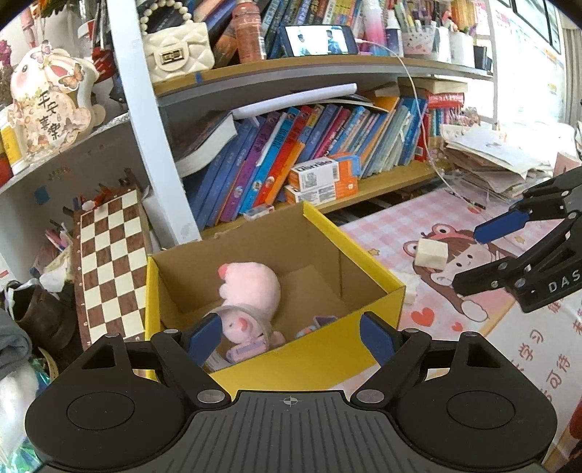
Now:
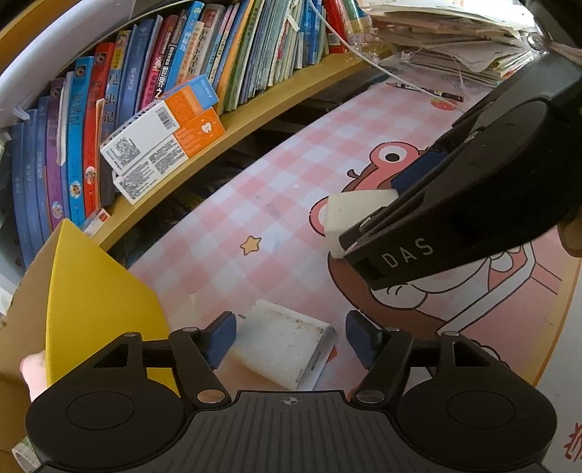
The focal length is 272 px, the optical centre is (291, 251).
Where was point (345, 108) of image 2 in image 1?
[420, 199]
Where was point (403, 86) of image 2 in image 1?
[453, 193]
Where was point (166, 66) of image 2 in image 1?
[336, 139]
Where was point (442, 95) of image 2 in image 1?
[474, 203]
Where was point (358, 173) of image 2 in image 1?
[426, 234]
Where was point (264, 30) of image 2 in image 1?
[387, 136]
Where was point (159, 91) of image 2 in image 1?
[327, 152]
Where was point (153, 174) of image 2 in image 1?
[316, 200]
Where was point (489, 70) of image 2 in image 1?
[506, 192]
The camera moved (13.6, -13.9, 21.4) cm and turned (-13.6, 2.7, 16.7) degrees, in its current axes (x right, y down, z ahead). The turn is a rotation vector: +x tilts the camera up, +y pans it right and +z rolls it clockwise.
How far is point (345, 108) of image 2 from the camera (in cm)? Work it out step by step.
Match in image 1: (420, 199)
Lens distortion: too large to triangulate
Depth by eye ≈ 33.2 cm
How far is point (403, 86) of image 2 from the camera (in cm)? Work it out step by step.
Match in image 1: (453, 193)
Lens distortion: too large to triangulate
Depth by eye ≈ 32.8 cm
